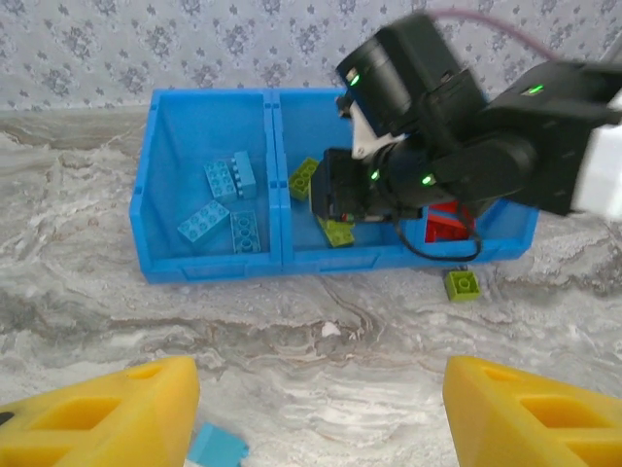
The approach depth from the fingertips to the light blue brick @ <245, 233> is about 371 mm.
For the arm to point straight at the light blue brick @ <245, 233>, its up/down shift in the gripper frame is 137 mm down.
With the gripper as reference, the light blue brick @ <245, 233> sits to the left.
